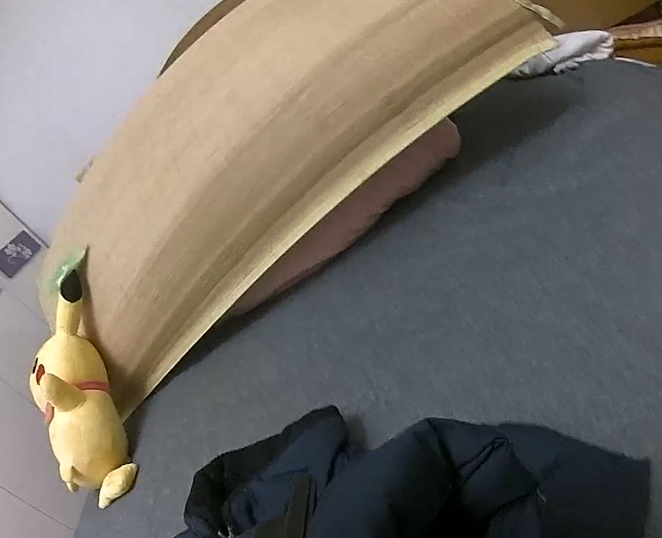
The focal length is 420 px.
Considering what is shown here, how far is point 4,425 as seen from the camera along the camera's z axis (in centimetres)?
114.2

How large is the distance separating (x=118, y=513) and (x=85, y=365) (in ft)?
0.924

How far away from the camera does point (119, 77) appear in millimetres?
1502

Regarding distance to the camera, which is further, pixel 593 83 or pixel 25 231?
pixel 25 231

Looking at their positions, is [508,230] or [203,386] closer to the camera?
[508,230]

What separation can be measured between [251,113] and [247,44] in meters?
0.173

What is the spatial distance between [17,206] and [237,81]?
1870mm

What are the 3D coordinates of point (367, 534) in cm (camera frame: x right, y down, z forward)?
(0.8, 5.2, 7.0)

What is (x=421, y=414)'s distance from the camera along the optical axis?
1.040ft

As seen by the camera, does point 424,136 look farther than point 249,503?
Yes

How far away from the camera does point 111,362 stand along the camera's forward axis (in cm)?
72.6

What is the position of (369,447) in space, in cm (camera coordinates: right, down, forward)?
(3.3, 14.7, 32.4)

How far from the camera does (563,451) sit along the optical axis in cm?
19.7

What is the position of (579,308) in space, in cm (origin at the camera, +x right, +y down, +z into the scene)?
(19.7, 2.0, 29.1)

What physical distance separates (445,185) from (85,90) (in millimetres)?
1679

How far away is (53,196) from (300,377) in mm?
1909

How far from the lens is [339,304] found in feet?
1.789

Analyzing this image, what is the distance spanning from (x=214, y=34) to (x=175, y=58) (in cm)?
94.7

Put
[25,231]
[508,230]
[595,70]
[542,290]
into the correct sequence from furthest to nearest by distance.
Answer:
[25,231] → [595,70] → [508,230] → [542,290]

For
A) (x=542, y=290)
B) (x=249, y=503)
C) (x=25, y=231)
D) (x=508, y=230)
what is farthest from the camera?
(x=25, y=231)

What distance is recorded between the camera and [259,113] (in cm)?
54.0

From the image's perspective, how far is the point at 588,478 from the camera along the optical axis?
181 mm

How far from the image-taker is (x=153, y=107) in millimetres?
714
